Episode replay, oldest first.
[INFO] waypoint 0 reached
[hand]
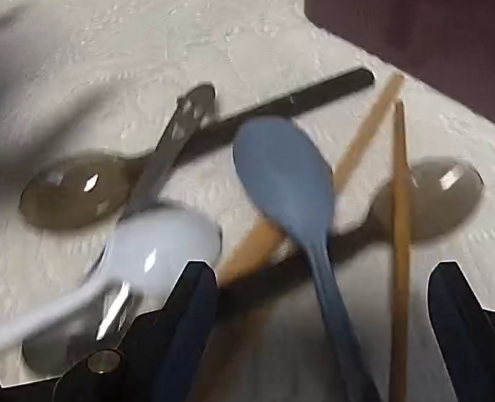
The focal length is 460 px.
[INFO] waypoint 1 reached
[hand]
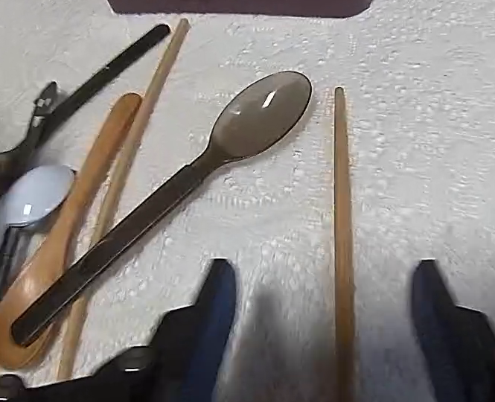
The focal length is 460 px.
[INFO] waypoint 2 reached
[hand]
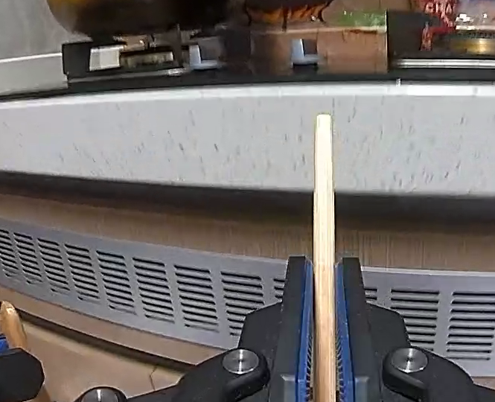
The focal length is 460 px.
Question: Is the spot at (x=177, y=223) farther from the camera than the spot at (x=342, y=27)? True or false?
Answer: False.

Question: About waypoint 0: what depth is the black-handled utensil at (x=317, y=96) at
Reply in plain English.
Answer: Close to 0.197m.

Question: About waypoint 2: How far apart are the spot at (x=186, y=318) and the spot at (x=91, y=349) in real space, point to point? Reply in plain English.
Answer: I get 0.149m.

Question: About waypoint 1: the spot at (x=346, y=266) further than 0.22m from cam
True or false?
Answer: False.

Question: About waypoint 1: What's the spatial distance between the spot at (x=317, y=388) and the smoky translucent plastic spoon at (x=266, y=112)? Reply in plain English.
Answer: Straight line: 0.109m.

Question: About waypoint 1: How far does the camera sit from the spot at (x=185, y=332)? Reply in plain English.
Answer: Depth: 0.097m.

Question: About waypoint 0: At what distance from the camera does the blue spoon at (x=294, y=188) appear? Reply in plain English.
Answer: Looks like 0.159m.

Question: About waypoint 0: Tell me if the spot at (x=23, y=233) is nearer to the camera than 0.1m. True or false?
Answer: False.

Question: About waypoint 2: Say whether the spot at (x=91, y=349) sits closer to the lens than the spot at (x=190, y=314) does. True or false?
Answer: False.

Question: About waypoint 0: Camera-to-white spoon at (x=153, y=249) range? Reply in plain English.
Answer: Depth: 0.157m.

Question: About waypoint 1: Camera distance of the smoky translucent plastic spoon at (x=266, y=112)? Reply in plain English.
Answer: About 0.186m from the camera.

